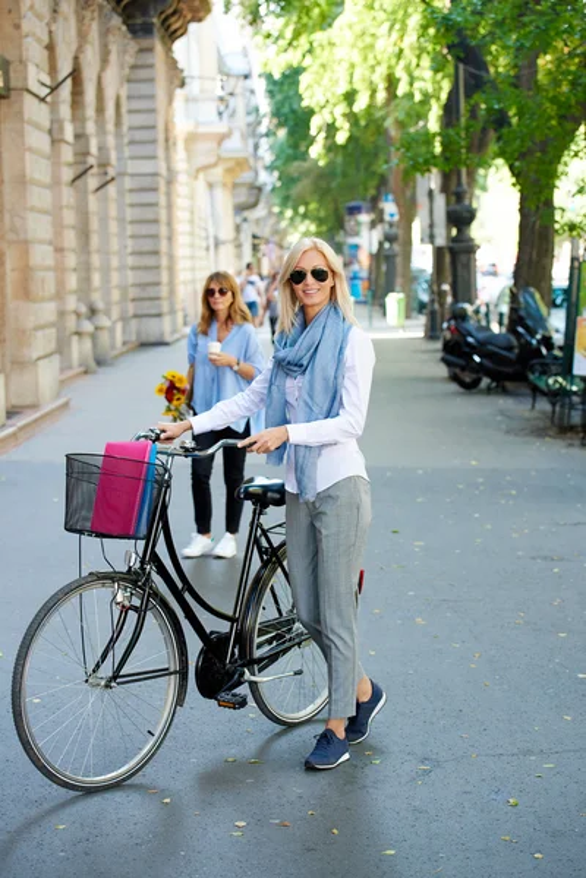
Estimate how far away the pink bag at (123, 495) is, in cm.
504.7
